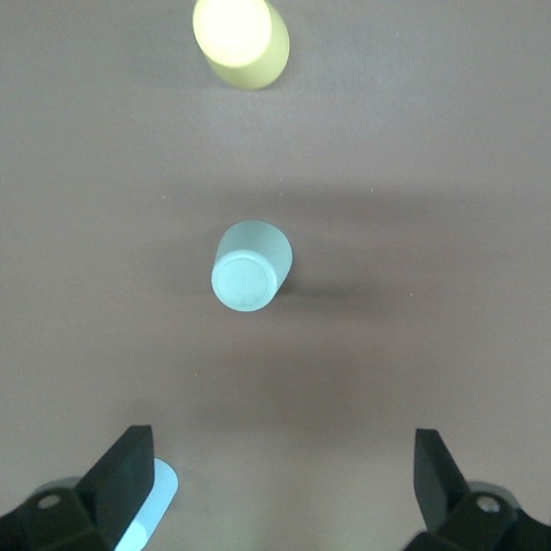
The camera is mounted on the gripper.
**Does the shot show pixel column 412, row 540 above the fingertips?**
No.

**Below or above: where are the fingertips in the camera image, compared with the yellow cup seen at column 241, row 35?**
In the camera image, the fingertips are below the yellow cup seen at column 241, row 35.

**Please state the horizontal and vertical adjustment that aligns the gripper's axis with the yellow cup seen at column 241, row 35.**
It's 42 mm left and 216 mm up in the gripper's frame.

